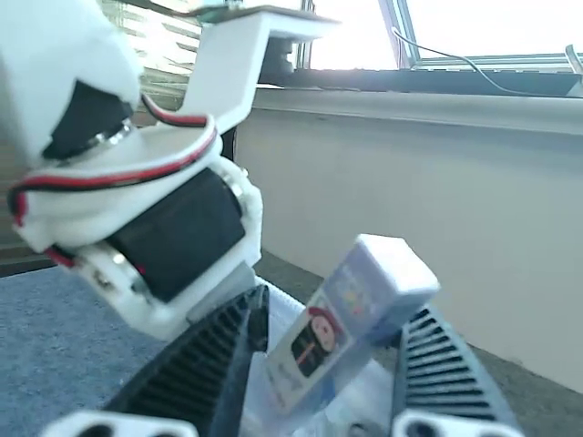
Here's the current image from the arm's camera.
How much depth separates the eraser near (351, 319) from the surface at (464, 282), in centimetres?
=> 37.2 cm
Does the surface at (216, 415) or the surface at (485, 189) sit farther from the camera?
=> The surface at (485, 189)
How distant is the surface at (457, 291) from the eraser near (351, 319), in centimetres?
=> 41.9 cm
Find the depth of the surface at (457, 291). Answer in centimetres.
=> 47.9 cm
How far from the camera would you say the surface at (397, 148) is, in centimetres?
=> 51.4 cm
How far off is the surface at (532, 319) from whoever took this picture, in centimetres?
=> 42.6 cm
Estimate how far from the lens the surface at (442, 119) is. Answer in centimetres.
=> 46.8 cm
